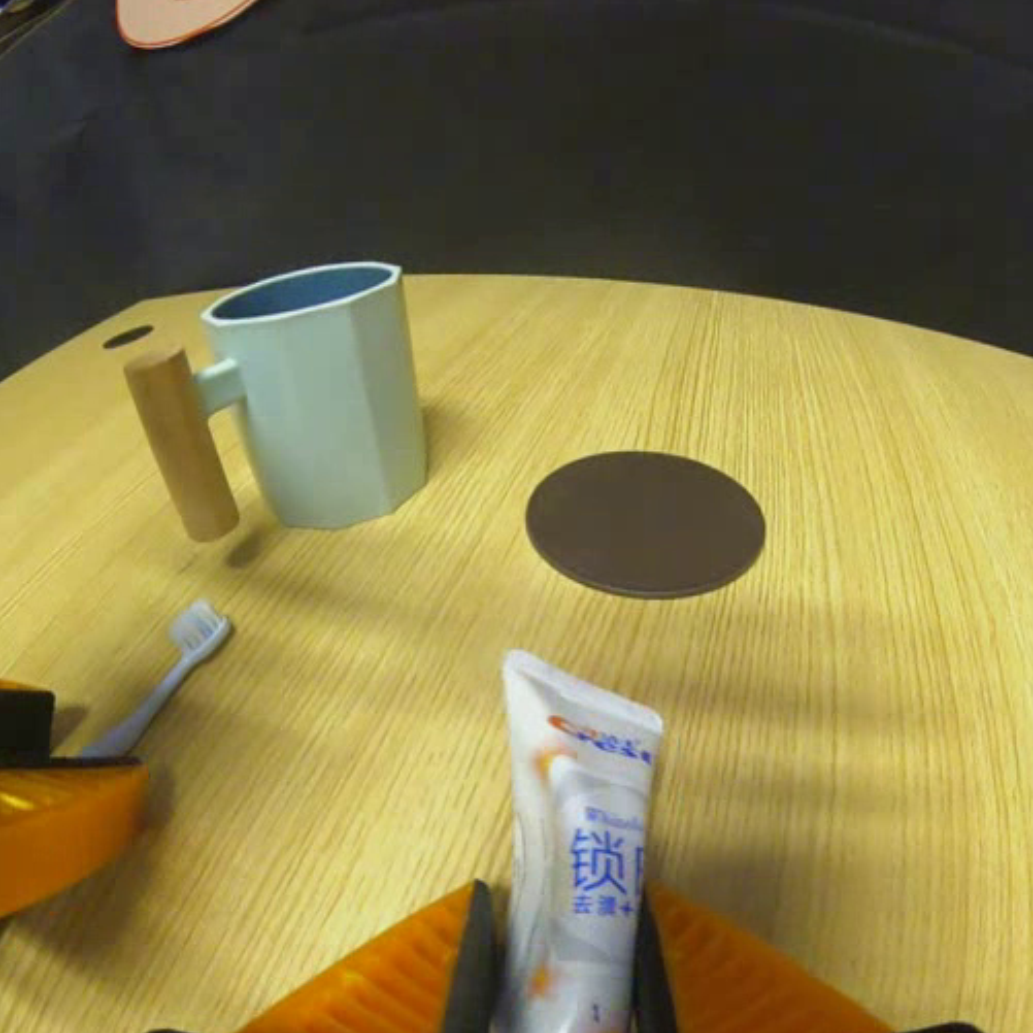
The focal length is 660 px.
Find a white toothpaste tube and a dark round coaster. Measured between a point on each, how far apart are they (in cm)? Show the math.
White toothpaste tube: pixel (580, 825), depth ≈ 12.6 cm
Dark round coaster: pixel (644, 522), depth ≈ 23.7 cm
Offset in the image plane ≈ 9.1 cm
Depth offset = 23.7 − 12.6 = 11.1 cm
Distance = √(offset in the image plane² + depth offset²) = √(9.1² + 11.1²) = 14.4 cm
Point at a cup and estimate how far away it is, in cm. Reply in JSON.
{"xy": [328, 392], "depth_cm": 19.9}
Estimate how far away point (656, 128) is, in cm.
34.3
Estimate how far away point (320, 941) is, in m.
0.135
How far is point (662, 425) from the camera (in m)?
0.290
